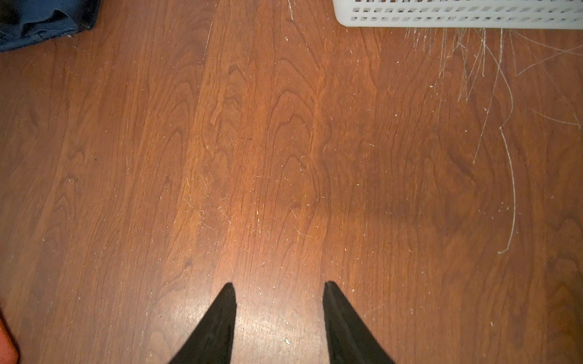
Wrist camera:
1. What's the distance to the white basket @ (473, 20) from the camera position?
8.2 inches
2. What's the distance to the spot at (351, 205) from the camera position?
8.3 inches
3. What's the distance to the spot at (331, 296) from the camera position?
3.6 inches
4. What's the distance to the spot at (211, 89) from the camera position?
10.0 inches
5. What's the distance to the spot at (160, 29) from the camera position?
10.9 inches
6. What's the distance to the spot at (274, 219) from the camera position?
8.6 inches
